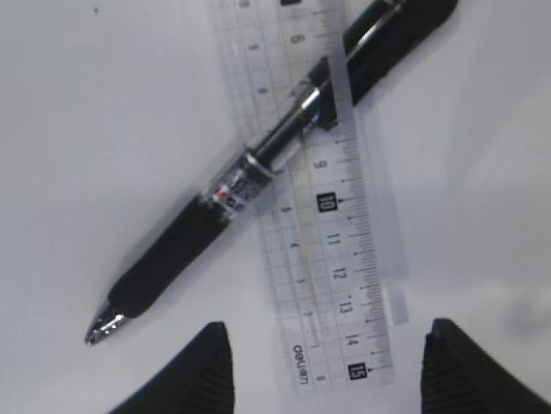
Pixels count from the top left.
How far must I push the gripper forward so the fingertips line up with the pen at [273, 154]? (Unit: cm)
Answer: 2.8cm
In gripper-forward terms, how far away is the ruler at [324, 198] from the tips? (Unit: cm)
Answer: 3.2cm
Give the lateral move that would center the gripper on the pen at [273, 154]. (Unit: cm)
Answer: Left: 1.3cm
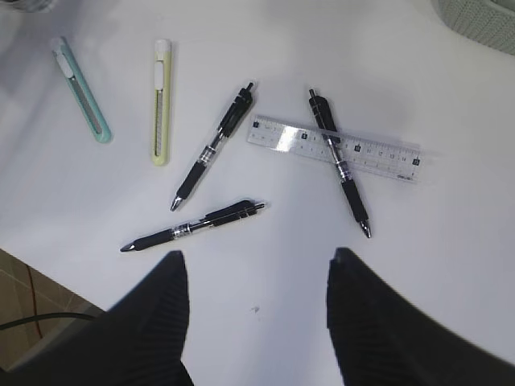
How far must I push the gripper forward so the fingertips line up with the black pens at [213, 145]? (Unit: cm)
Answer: 26.5cm
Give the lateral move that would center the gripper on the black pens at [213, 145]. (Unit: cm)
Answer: Left: 3.6cm
